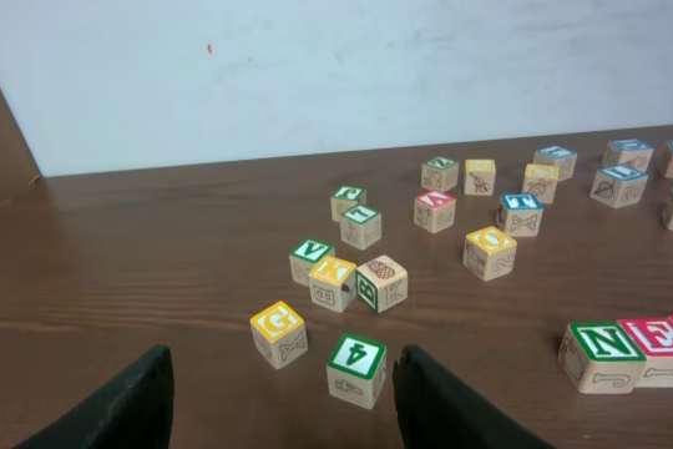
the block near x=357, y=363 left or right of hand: right
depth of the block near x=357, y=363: 253 mm
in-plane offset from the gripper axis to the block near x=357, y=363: 48 mm right, then 117 mm down
